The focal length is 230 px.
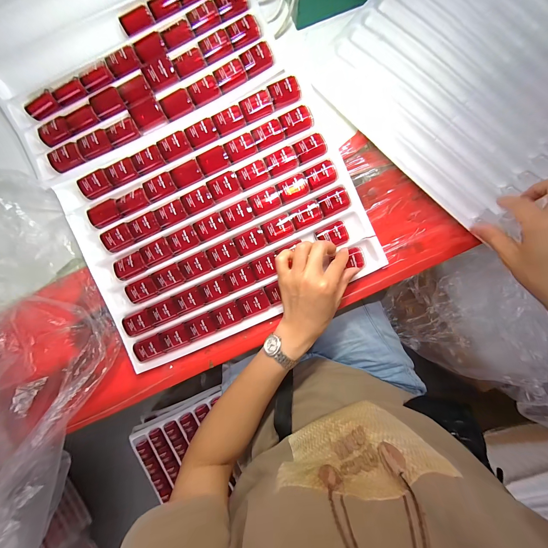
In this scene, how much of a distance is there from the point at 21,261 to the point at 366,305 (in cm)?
54.6

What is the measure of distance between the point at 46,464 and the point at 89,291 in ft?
0.738

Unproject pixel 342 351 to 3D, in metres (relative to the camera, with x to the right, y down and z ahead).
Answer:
(0.115, 0.130, 0.391)

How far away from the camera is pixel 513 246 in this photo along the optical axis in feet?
0.811

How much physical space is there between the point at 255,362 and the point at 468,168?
1.257 ft

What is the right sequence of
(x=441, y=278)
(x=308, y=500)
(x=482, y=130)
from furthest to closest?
1. (x=441, y=278)
2. (x=482, y=130)
3. (x=308, y=500)

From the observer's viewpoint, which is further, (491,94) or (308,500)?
(491,94)

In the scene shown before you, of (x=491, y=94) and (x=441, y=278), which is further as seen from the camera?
(x=441, y=278)

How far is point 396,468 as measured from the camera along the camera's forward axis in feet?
0.657

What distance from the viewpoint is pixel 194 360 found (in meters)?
0.347

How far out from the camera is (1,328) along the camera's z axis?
309 mm

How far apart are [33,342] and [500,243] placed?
1.923 feet

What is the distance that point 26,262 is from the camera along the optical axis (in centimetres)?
35.4

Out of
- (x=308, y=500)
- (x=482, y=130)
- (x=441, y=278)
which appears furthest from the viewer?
(x=441, y=278)

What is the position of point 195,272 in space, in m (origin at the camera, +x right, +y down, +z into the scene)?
(-0.112, -0.002, 0.330)

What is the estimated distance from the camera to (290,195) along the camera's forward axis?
0.318 metres

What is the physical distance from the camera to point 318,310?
10.53 inches

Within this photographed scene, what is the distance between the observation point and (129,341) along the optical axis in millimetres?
340

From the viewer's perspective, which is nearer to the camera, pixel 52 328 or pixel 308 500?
pixel 308 500

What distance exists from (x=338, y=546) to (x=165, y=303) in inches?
11.73

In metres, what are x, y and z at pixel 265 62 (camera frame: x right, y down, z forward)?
(-0.012, -0.295, 0.322)

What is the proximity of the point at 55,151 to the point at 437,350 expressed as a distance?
0.927m

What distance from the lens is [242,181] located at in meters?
0.321
